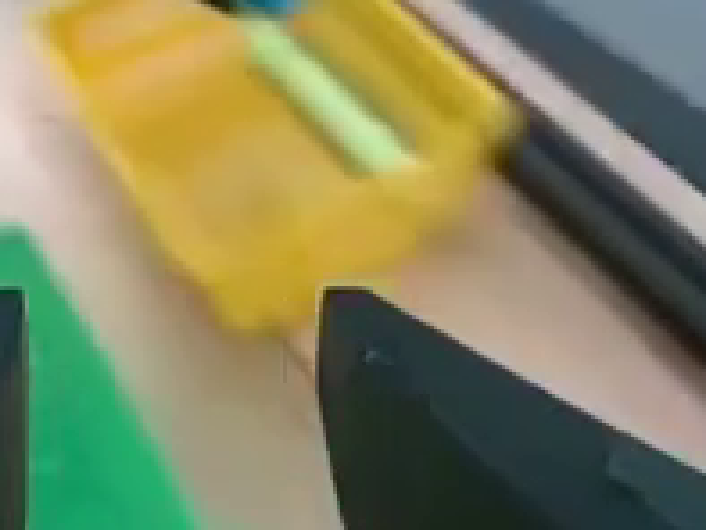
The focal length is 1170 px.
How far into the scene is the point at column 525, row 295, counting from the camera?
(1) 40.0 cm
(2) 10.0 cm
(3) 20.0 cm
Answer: 1
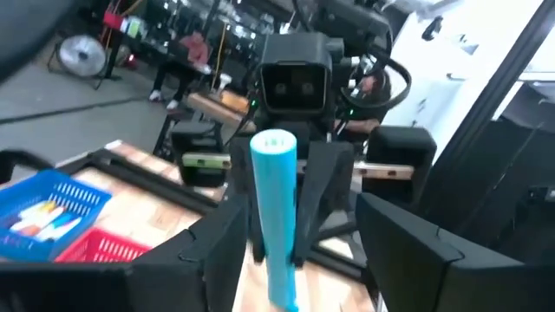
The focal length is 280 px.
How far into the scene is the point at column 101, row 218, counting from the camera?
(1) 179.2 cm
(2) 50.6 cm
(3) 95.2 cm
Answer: 2
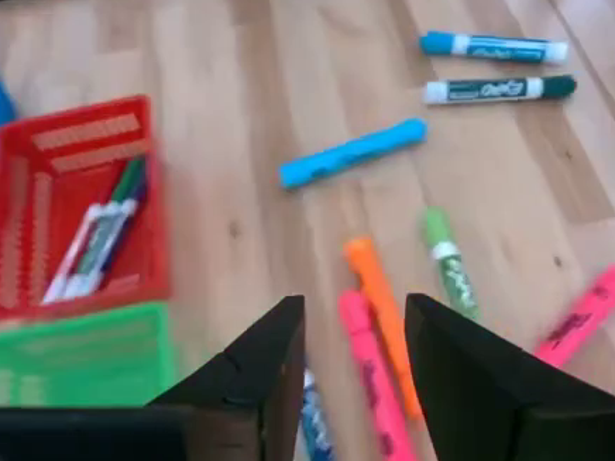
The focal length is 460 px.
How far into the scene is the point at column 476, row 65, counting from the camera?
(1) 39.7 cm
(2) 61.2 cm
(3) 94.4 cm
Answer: 1
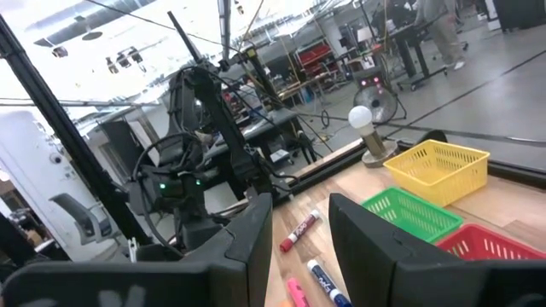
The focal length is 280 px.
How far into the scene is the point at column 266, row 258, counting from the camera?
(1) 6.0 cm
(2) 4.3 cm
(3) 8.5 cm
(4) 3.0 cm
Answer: 3
